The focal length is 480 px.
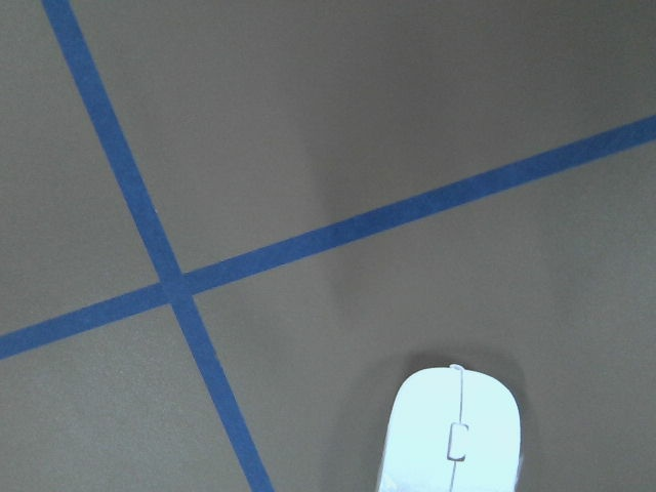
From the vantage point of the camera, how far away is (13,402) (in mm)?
215

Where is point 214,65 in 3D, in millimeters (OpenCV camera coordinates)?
(-44, -71, 183)

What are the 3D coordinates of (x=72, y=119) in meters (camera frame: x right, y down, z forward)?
(-0.101, -0.051, 0.187)

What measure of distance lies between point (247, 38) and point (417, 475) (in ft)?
0.61

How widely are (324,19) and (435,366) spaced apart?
152 mm

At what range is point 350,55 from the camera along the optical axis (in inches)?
7.23

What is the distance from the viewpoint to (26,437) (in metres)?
0.22

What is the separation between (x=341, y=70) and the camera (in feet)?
0.61

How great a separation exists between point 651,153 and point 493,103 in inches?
2.74

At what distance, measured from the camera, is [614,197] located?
7.81 inches

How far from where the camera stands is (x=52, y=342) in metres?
0.21

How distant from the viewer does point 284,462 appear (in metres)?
0.23

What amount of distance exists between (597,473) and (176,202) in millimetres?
232

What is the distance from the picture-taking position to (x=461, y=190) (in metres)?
0.20

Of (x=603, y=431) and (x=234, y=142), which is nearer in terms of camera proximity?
(x=234, y=142)

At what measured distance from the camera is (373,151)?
19.2cm

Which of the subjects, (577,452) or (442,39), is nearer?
(442,39)

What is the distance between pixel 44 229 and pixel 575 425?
0.824 feet

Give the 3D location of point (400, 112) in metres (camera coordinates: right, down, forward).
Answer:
(0.029, -0.054, 0.189)

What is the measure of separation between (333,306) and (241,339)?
4.3cm
